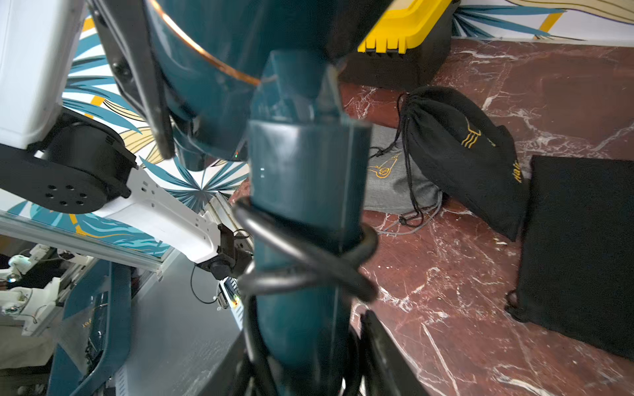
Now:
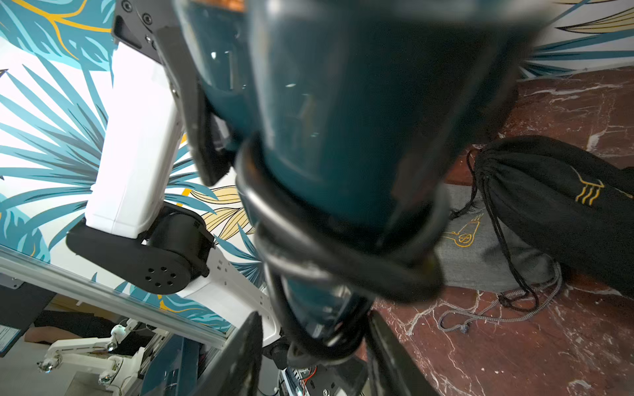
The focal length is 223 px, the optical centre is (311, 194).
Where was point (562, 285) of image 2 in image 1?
[440, 208]
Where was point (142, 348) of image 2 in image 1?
[56, 279]
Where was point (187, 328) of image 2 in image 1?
[113, 253]
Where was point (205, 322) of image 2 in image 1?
[135, 247]
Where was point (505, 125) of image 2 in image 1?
[434, 79]
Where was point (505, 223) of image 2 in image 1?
[413, 159]
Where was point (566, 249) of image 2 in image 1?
[447, 180]
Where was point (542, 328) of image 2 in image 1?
[421, 237]
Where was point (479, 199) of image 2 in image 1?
[400, 140]
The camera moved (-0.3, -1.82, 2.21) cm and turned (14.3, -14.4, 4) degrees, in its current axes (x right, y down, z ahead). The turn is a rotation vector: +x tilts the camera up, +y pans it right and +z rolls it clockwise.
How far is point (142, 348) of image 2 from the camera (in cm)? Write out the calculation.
In image 1: (56, 279)
Lens distortion: small, but non-square pixels can throw off triangulation
Depth ≈ 111.2 cm
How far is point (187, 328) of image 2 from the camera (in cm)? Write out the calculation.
In image 1: (113, 253)
Lens distortion: small, but non-square pixels can throw off triangulation
Depth ≈ 67.0 cm
